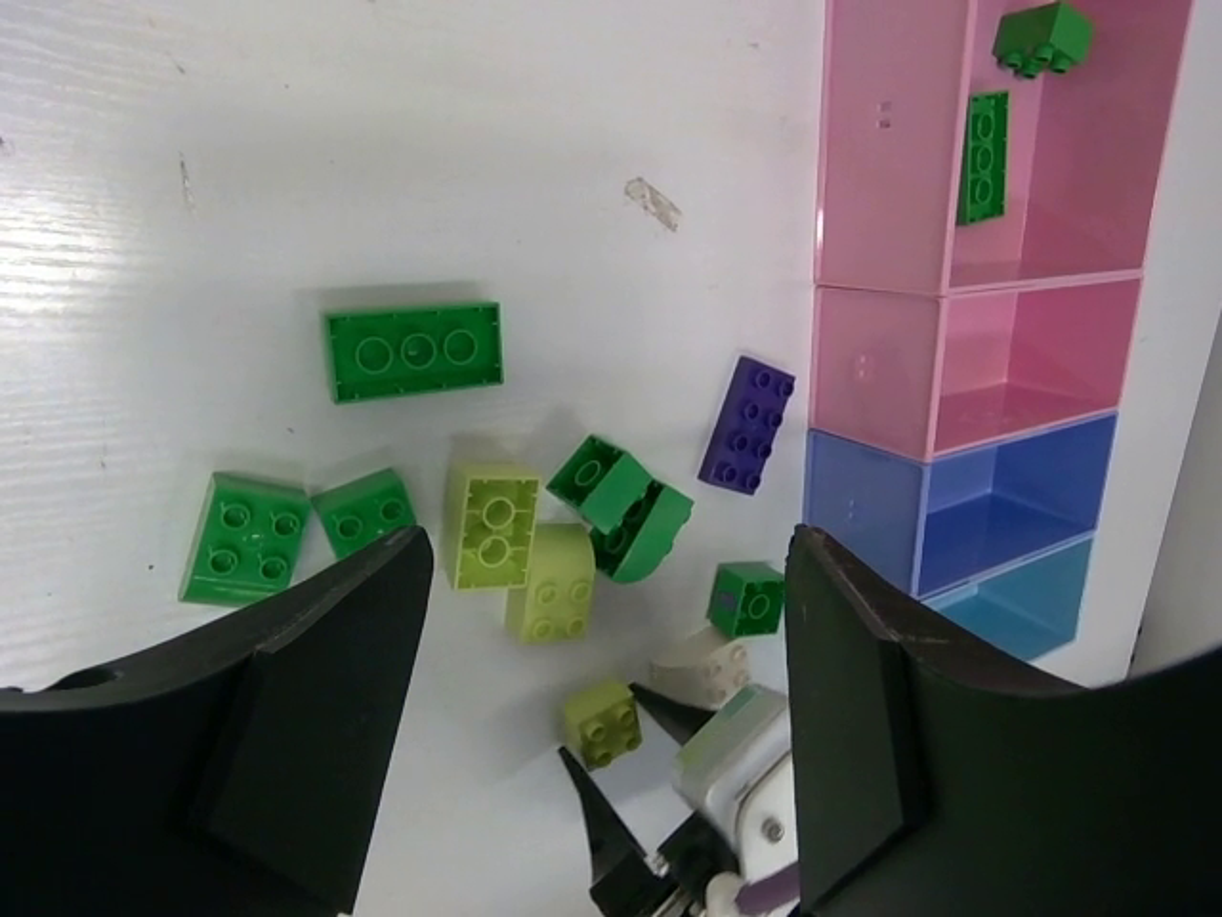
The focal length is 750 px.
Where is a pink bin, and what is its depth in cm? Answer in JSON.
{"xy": [905, 62], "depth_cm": 30.8}
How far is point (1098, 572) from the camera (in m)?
0.612
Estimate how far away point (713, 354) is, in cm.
35.4
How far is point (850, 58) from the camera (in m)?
0.332
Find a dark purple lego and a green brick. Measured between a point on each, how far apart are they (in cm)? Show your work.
Dark purple lego: at (753, 409), depth ≈ 36.5 cm
Green brick: at (252, 520), depth ≈ 25.1 cm
Offset in the image plane ≈ 19.5 cm
Depth offset = 36.5 - 25.1 = 11.4 cm
Total distance = √(offset in the image plane² + depth offset²) = √(19.5² + 11.4²) = 22.6 cm
